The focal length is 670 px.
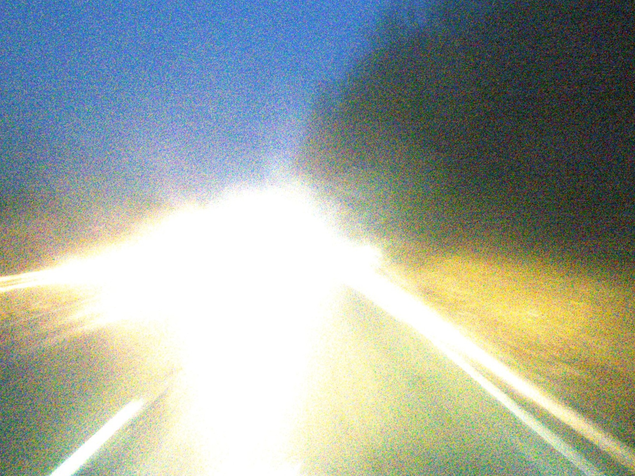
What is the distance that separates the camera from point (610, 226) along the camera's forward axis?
1196cm

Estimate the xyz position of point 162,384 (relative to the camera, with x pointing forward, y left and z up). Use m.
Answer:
(6.90, 1.59, -1.43)

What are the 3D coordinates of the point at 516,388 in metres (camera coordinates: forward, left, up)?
(6.78, -2.02, -1.46)

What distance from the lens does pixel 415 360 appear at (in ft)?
27.6

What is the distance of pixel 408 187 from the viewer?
159 feet

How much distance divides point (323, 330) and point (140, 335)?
290cm

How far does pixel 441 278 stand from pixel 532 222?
2931mm

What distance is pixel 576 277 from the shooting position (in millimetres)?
10938

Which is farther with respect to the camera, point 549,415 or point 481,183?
point 481,183

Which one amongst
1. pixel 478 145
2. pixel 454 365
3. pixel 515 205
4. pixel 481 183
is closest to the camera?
pixel 454 365

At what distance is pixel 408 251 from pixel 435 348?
22.4 meters

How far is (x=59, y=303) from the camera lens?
15492 millimetres

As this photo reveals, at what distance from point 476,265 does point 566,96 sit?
5159mm

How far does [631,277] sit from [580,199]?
309 inches

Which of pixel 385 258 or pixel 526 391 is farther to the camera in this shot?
pixel 385 258

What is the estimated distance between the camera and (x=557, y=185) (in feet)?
59.3

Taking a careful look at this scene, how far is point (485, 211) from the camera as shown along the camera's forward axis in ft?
91.8

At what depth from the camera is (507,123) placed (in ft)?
81.6

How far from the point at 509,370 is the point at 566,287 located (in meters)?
3.73

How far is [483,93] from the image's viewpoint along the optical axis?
25400 mm

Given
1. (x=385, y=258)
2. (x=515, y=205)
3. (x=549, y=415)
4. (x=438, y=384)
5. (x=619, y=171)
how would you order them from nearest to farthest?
(x=549, y=415), (x=438, y=384), (x=619, y=171), (x=515, y=205), (x=385, y=258)

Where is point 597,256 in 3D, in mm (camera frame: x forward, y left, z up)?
(10908, -4597, -295)

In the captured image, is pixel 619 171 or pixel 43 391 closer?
pixel 43 391
